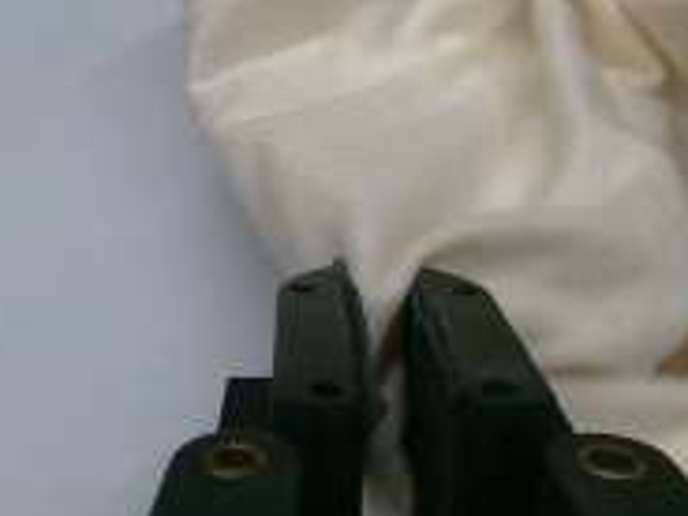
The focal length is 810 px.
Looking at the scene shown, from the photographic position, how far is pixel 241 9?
14.3 centimetres

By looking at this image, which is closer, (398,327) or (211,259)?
(398,327)

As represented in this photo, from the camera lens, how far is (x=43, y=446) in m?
0.141

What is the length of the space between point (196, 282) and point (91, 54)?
8.0cm

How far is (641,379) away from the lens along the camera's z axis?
0.360ft

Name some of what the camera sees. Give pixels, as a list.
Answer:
- cream cloth (461, 196)

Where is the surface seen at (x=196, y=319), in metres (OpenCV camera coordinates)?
(-0.029, 0.012, 0.157)

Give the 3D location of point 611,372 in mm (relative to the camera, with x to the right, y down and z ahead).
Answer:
(36, 16, 111)

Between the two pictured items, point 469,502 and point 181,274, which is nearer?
point 469,502

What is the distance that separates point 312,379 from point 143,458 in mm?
72

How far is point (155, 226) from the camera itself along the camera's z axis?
17.2cm

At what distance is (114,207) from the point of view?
175 millimetres

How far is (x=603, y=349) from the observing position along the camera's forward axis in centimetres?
11.0

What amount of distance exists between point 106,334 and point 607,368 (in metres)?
0.094

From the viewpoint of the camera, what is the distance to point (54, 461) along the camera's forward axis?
0.140 metres

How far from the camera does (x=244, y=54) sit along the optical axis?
0.473 feet

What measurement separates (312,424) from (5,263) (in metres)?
0.116

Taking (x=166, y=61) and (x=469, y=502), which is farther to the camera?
(x=166, y=61)
